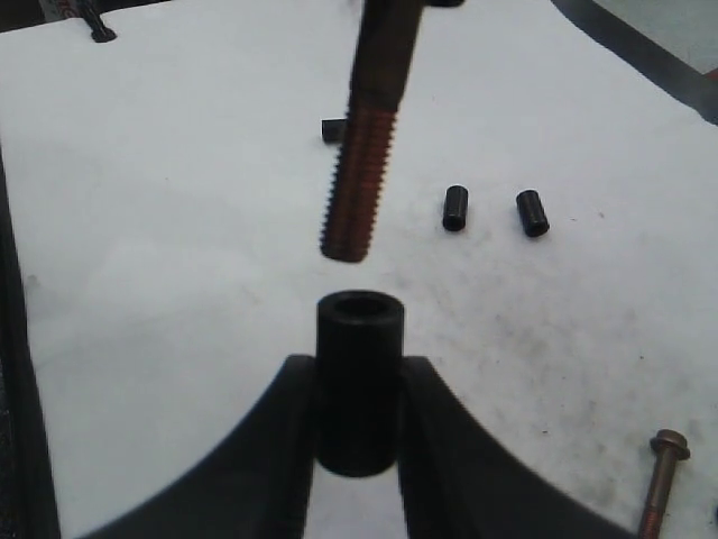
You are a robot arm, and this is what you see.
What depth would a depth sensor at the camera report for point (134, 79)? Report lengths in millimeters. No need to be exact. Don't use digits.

Five hundred twenty-five millimetres.

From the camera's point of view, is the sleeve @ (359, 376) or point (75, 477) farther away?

Point (75, 477).

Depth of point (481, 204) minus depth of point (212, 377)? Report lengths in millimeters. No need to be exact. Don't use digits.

One hundred three millimetres.

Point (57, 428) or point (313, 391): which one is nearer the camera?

Point (313, 391).

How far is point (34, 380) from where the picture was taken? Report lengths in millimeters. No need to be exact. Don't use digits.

Three hundred twenty-nine millimetres.

